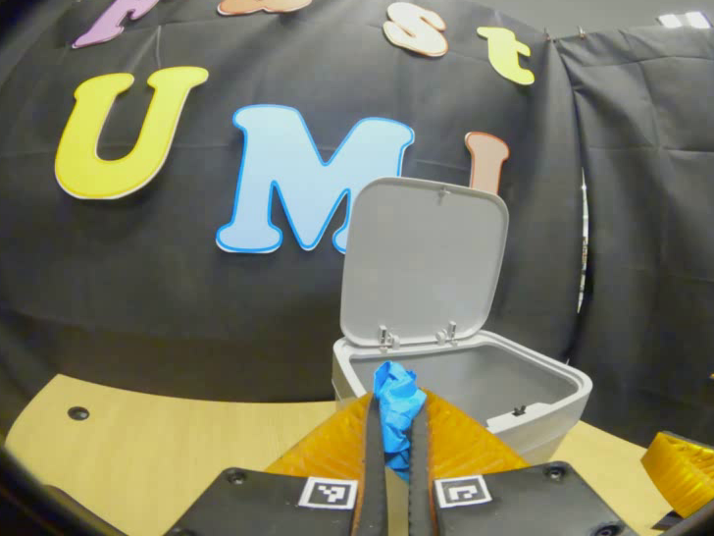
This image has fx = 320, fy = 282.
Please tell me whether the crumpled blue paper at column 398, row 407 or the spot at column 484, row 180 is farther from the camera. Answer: the spot at column 484, row 180
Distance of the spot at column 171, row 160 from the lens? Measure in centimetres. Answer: 51.0 centimetres
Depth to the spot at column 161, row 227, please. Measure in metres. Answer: 0.529 metres
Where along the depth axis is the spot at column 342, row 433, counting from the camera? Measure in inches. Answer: 3.8 inches
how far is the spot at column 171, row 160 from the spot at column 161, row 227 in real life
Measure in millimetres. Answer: 149 millimetres
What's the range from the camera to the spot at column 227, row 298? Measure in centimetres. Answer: 60.4 centimetres
